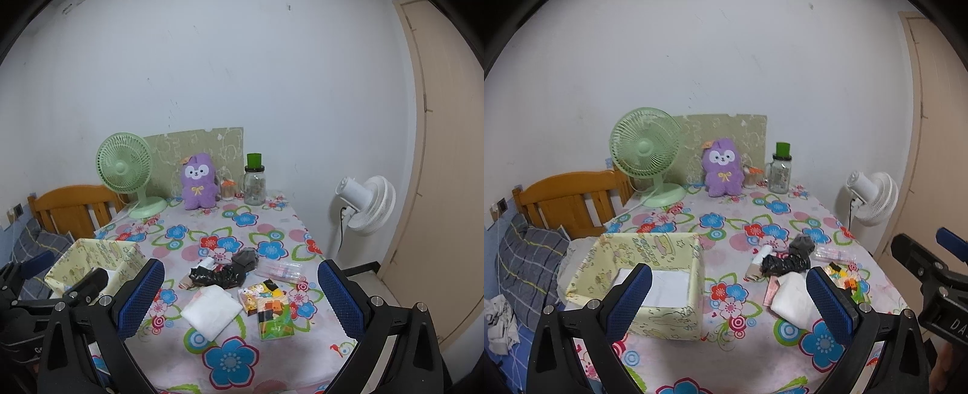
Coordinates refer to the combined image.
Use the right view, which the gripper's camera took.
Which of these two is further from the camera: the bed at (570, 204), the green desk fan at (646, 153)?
the bed

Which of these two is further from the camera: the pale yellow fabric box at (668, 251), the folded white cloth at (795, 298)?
the pale yellow fabric box

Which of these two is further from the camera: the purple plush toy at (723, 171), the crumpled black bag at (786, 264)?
the purple plush toy

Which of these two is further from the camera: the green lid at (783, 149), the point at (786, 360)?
the green lid at (783, 149)

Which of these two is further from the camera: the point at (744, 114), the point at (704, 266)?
the point at (744, 114)

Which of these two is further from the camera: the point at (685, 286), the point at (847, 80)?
the point at (847, 80)

